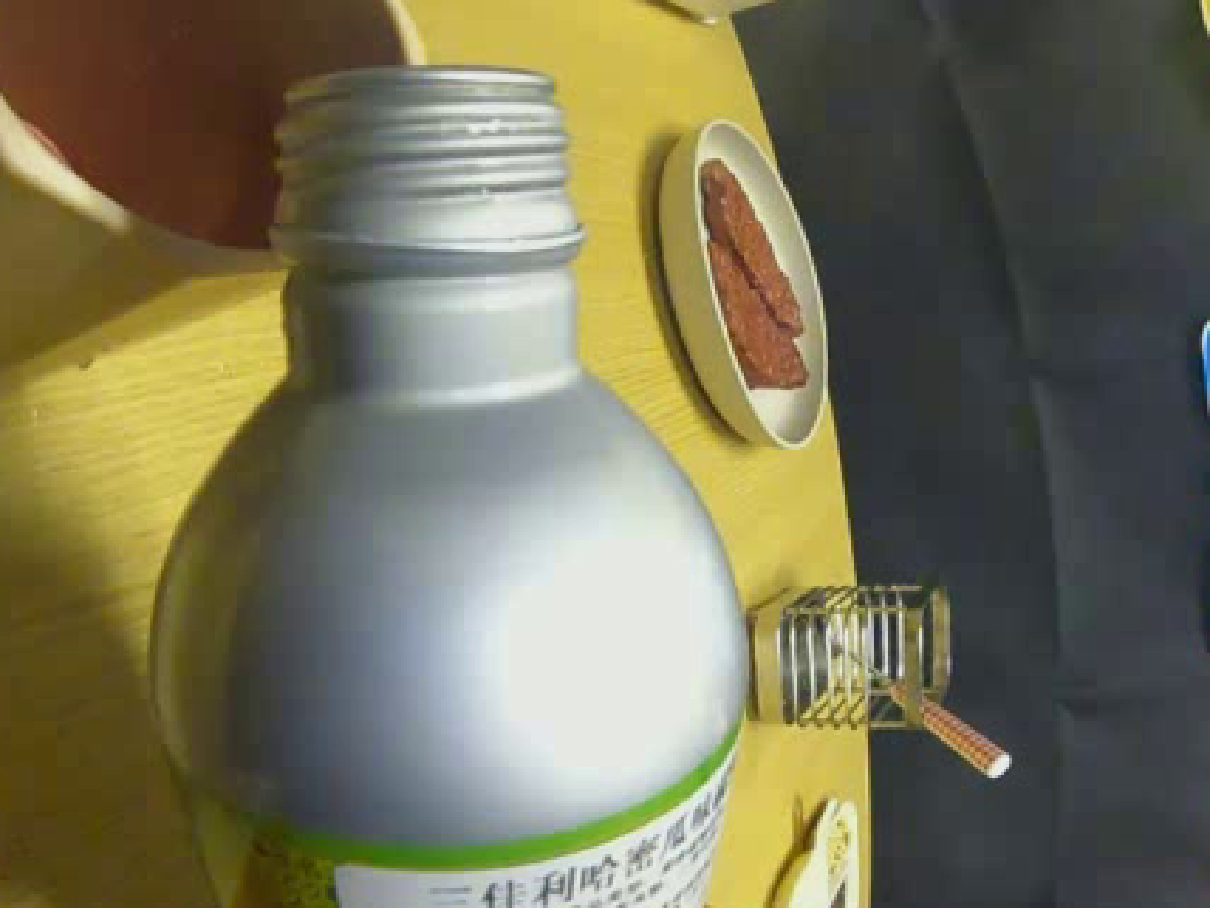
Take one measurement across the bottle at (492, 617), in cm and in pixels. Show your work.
True span ≈ 5.8 cm
Opposite edges: (161, 729), (719, 542)
Apparent span = √((719 - 161)² + (729 - 542)²) = 589 px
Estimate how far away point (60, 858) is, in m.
0.19
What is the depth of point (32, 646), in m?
0.19
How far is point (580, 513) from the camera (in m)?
0.08
